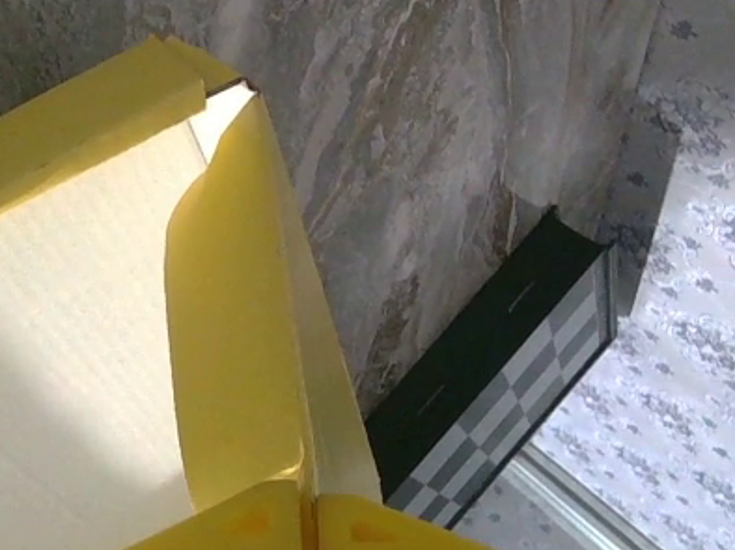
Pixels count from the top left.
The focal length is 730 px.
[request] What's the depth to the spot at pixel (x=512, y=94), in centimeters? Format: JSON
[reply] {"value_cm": 33.6}
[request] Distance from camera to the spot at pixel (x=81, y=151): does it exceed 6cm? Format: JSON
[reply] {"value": true}
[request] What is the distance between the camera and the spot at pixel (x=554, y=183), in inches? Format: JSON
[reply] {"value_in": 17.2}
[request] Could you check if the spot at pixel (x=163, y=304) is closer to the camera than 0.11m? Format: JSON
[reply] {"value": false}
